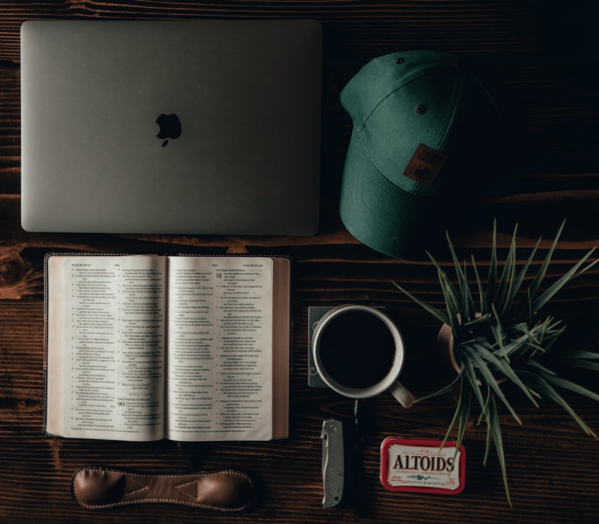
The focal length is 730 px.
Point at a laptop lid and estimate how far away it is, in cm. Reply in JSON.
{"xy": [172, 125], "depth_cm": 82.9}
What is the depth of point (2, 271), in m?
0.888
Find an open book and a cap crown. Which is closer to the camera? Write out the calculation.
Open book: at (166, 347), depth: about 87.7 cm
Cap crown: at (407, 112), depth: about 75.0 cm
Depths: 75.0 < 87.7
Closer to the camera: cap crown
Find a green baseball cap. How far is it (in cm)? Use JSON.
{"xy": [413, 148], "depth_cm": 75.2}
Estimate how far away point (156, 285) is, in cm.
86.9
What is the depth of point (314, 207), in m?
0.852
